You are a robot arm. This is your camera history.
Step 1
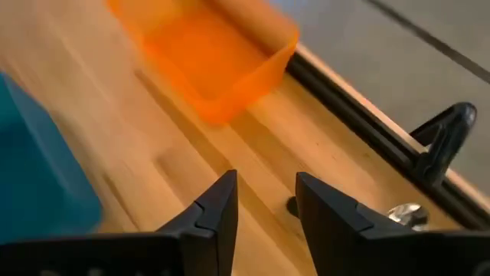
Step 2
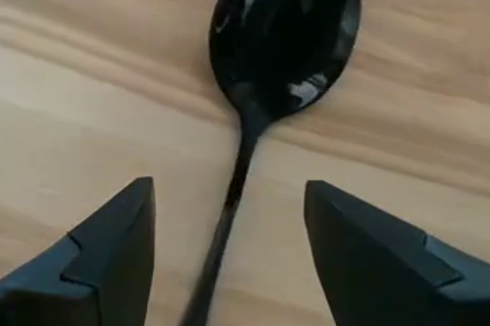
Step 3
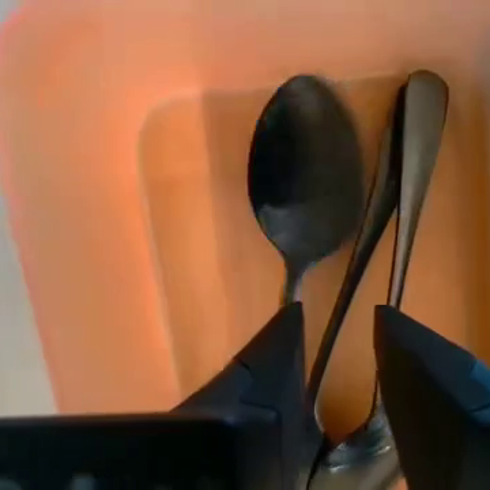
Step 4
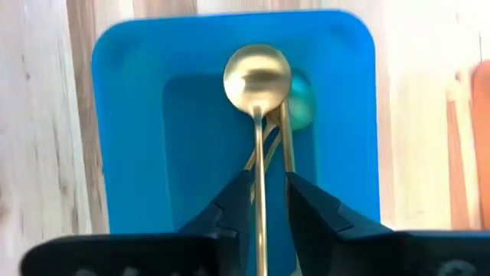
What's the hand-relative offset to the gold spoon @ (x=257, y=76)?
0.6 cm left, 4.1 cm up and 3.3 cm forward, gripper frame.
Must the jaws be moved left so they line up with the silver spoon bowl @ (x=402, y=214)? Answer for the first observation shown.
no
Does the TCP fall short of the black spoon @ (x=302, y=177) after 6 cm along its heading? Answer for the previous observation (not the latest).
no
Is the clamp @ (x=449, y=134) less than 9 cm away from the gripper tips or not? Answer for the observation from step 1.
no
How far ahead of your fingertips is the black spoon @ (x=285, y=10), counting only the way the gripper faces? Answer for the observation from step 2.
About 3.0 cm along the axis.
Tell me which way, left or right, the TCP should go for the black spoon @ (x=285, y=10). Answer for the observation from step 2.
Right, no doubt.
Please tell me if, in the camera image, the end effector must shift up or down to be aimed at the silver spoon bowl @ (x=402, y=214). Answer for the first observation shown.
It's down.
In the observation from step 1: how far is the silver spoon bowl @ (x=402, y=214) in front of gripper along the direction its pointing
I'd say 9.8 cm.
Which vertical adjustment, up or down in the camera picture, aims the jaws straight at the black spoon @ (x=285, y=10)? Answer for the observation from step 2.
Head up to aim at the black spoon @ (x=285, y=10).
